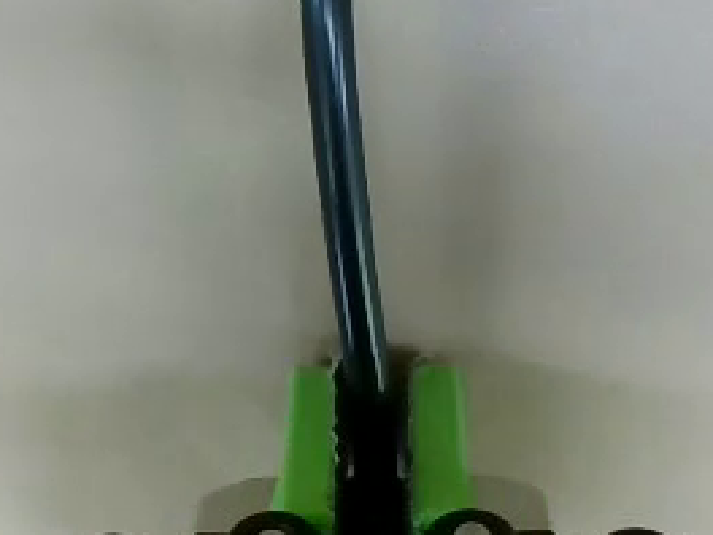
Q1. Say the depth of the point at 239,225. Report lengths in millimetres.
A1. 153 millimetres

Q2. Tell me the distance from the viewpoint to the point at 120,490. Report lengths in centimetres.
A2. 17.0 centimetres

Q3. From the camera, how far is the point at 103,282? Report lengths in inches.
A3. 6.2 inches

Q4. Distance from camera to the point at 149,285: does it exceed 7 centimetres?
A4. yes

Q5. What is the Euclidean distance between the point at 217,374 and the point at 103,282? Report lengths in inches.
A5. 1.0 inches

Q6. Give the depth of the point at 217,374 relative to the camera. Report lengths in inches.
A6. 6.4 inches

